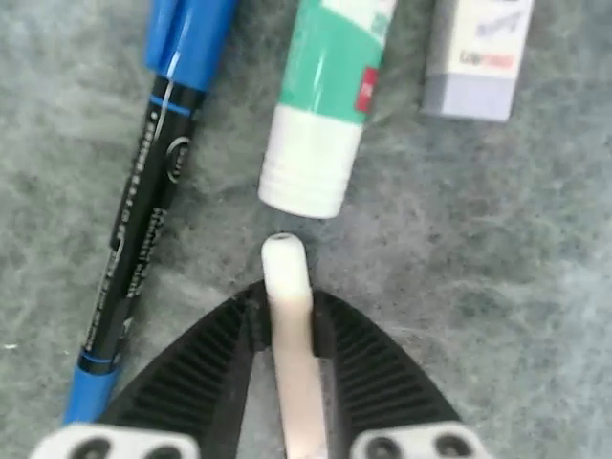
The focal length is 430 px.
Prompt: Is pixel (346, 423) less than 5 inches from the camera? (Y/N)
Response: Y.

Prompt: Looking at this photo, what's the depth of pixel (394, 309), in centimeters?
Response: Depth: 12.4 centimeters.

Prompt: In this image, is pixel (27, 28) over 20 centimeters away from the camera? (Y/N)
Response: N.

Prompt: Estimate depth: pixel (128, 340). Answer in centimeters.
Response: 12.0 centimeters, roughly.

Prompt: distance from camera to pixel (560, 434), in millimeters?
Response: Estimated at 141 millimeters.

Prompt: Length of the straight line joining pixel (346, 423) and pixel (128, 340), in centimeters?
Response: They're about 6.8 centimeters apart.

